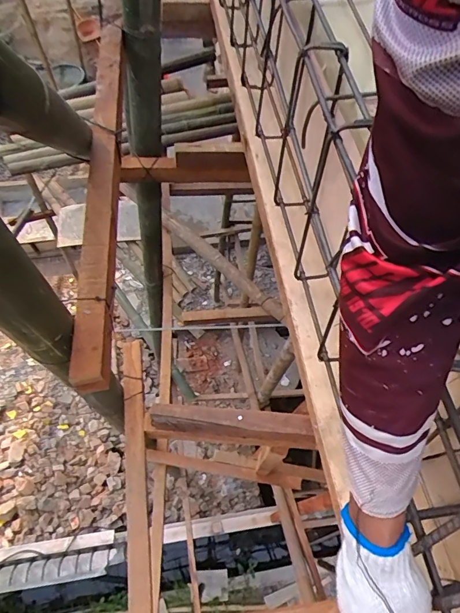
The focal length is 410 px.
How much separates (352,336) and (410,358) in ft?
0.135

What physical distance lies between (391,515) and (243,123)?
39.47 inches

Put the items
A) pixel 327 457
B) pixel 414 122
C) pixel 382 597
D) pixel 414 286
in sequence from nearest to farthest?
pixel 414 122 < pixel 414 286 < pixel 382 597 < pixel 327 457

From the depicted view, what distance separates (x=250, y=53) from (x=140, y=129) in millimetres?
364

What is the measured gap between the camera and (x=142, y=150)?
1097 millimetres

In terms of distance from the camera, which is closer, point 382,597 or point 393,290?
point 393,290

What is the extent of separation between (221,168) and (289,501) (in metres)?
1.756

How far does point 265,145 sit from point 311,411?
1.973ft

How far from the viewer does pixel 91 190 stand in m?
0.616

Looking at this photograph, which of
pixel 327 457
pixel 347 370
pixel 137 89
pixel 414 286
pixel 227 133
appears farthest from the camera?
pixel 227 133

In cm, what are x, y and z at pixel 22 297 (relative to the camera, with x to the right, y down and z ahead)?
(-19.6, -0.8, 39.1)

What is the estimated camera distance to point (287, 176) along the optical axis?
2.738 feet

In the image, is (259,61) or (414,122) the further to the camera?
(259,61)

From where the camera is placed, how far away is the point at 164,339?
1.646m

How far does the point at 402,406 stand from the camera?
0.299 metres

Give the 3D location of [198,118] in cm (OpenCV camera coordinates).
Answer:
(-15.9, -95.2, 209.2)

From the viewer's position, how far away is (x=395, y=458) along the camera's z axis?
319 millimetres

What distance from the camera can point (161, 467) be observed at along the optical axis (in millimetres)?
1376

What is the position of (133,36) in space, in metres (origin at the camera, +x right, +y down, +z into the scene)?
(-0.182, -0.508, 0.777)

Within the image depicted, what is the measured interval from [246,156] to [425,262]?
927 mm

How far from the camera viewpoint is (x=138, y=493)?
0.762 m

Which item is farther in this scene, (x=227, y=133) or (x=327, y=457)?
(x=227, y=133)

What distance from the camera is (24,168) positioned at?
72.78 inches
